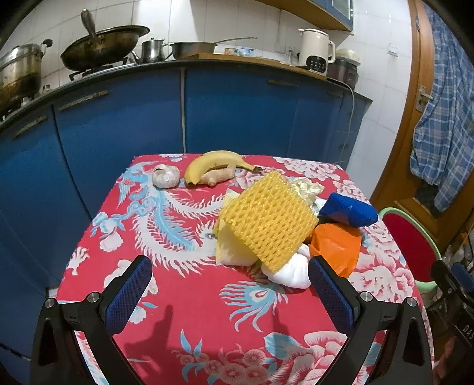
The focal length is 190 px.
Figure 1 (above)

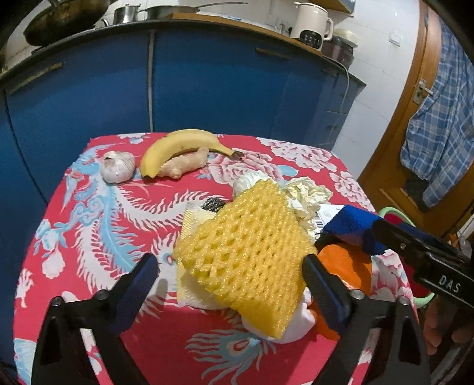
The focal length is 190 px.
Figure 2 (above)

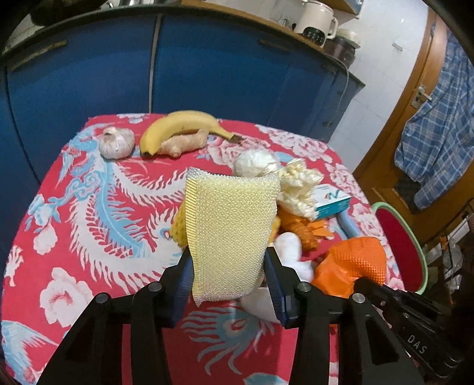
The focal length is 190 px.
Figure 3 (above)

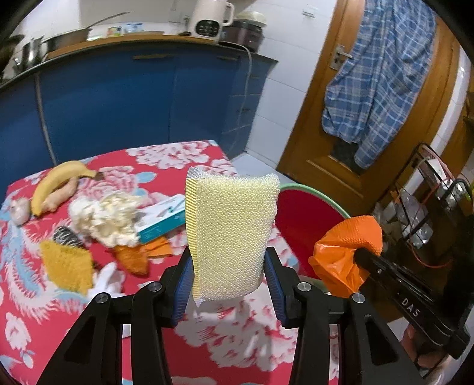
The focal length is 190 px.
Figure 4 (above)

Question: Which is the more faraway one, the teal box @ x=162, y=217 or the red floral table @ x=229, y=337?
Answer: In this photo, of the teal box @ x=162, y=217 and the red floral table @ x=229, y=337, the more distant one is the teal box.

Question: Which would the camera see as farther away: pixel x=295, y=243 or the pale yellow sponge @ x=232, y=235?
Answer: When pixel x=295, y=243 and the pale yellow sponge @ x=232, y=235 are compared by camera distance, the farther is pixel x=295, y=243.

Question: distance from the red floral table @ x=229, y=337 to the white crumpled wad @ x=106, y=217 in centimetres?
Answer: The white crumpled wad @ x=106, y=217 lies at a distance from the red floral table @ x=229, y=337 of about 18.4 centimeters.

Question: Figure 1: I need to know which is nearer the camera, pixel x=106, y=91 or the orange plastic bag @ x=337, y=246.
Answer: Of pixel x=106, y=91 and the orange plastic bag @ x=337, y=246, the shallower in depth is the orange plastic bag @ x=337, y=246.

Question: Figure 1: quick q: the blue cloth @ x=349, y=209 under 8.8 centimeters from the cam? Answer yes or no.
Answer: No.

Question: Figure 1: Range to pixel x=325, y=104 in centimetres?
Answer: Seen from the camera, pixel x=325, y=104 lies at a depth of 77.5 centimeters.

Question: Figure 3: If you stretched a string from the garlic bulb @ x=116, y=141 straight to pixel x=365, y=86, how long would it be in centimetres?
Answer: As the crow flies, the garlic bulb @ x=116, y=141 to pixel x=365, y=86 is 139.0 centimeters.

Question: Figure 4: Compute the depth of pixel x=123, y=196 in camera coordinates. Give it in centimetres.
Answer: Relative to the camera, pixel x=123, y=196 sits at a depth of 18.8 centimeters.

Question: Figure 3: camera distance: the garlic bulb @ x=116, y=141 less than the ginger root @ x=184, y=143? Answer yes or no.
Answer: Yes.

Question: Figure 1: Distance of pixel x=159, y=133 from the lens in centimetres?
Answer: The range from the camera to pixel x=159, y=133 is 49.7 centimeters.

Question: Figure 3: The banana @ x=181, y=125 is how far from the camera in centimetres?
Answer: The z-distance from the camera to the banana @ x=181, y=125 is 27.1 centimeters.

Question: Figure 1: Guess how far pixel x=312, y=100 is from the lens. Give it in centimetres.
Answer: The camera is separated from pixel x=312, y=100 by 71.6 centimeters.

